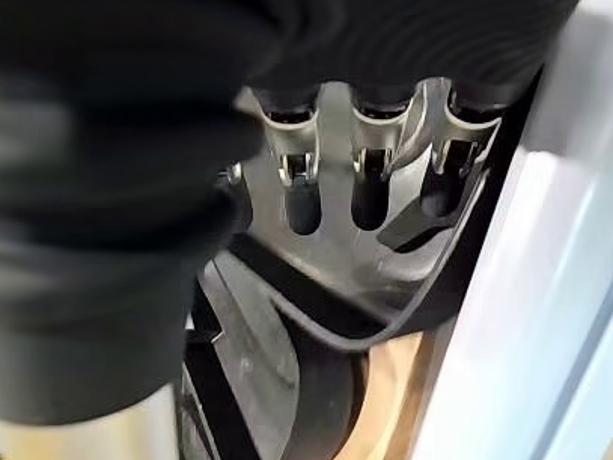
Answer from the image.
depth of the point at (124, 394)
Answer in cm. roughly 6.5 cm
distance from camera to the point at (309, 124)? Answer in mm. roughly 145 mm
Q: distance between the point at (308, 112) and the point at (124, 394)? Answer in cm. roughly 9.8 cm
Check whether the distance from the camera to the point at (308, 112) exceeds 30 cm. no
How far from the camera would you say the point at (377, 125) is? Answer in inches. roughly 5.5 in
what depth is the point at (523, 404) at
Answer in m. roughly 0.130 m
